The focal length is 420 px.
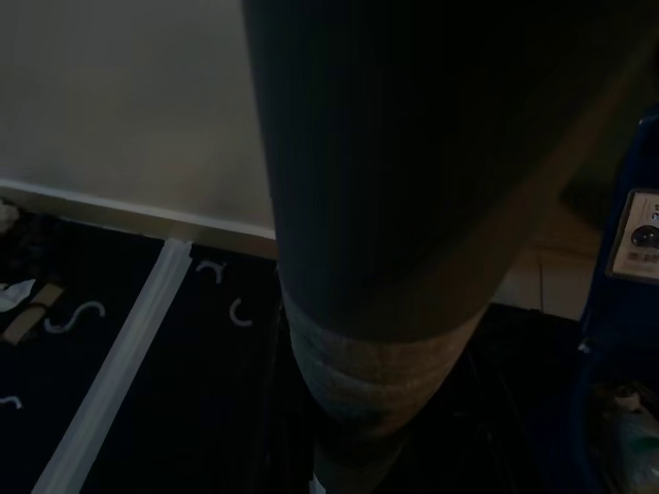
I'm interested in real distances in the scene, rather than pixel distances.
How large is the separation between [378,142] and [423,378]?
1.45 inches

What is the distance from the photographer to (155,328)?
2.612 ft

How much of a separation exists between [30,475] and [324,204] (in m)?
0.882

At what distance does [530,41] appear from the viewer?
0.037 meters

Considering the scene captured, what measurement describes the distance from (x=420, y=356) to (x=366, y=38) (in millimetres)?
43

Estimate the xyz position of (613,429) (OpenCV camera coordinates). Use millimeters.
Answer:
(318, 214, 475)

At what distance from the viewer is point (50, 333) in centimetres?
79.8

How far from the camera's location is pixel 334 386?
6.2 cm

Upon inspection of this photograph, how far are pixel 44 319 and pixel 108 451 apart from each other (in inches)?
11.81

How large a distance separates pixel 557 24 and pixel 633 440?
570 mm

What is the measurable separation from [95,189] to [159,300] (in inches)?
9.98

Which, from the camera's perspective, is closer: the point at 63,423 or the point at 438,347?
the point at 438,347

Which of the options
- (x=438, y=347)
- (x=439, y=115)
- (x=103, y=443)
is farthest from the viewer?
(x=103, y=443)

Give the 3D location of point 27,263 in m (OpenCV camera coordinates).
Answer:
(-0.633, 0.044, 0.857)

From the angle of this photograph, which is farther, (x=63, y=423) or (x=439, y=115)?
(x=63, y=423)

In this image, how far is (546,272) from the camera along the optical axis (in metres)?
0.819

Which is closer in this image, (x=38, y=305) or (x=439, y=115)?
(x=439, y=115)

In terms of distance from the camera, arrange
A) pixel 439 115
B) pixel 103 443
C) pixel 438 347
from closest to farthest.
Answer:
pixel 439 115 → pixel 438 347 → pixel 103 443

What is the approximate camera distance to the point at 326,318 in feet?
0.198

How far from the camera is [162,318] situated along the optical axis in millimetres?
806

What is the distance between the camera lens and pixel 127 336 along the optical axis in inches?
31.16

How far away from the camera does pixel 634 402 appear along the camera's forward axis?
0.498 meters

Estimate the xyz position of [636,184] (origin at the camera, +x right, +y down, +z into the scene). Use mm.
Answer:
(296, -57, 409)
